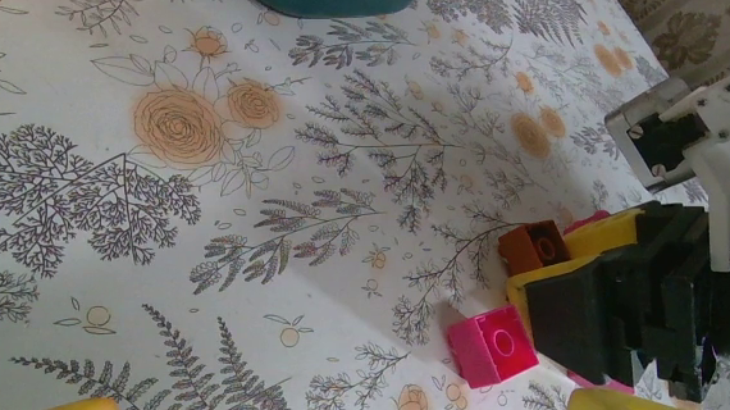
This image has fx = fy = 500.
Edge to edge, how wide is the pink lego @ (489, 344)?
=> 3.7 cm
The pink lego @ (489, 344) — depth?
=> 23.3 cm
